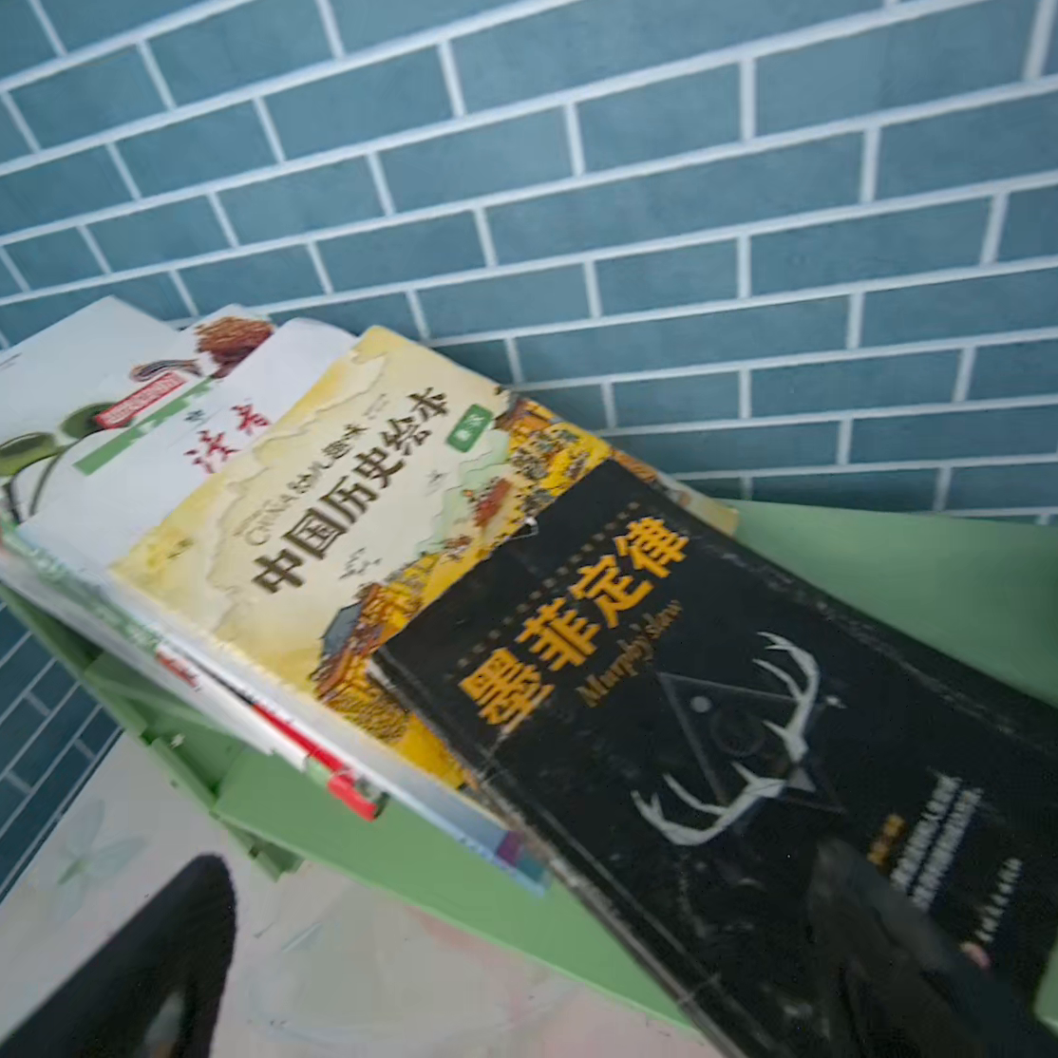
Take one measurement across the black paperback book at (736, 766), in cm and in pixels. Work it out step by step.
Physical size ~ 14.7 cm
Opposite edges: (634, 953), (830, 596)
Size in pixels = sqrt((830 - 634)**2 + (953 - 596)**2) = 407 px
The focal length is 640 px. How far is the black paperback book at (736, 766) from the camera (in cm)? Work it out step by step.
Distance from the camera = focal length * physical size / size in pixels = 640 * 14.7 / 407 = 23.1 cm
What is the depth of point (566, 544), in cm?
28.4
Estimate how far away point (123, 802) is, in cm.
65.3
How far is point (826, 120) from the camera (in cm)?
33.5
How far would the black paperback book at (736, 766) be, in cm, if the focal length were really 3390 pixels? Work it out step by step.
Distance from the camera = focal length * physical size / size in pixels = 3390 * 14.7 / 407 = 122.4 cm
